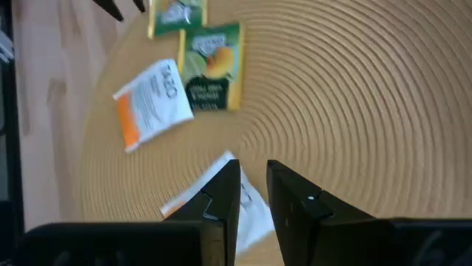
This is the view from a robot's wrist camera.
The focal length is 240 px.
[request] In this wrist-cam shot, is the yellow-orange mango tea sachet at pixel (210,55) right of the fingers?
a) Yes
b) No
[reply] b)
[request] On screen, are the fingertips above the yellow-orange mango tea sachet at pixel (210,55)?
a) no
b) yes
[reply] a)
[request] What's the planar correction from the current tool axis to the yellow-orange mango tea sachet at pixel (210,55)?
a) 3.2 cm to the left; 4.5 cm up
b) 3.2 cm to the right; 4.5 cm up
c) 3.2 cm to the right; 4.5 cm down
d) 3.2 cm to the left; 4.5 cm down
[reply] a)
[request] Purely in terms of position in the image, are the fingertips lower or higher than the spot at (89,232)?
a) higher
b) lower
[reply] a)
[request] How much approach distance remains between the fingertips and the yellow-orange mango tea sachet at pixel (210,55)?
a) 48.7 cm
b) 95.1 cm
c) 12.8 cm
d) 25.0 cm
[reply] c)
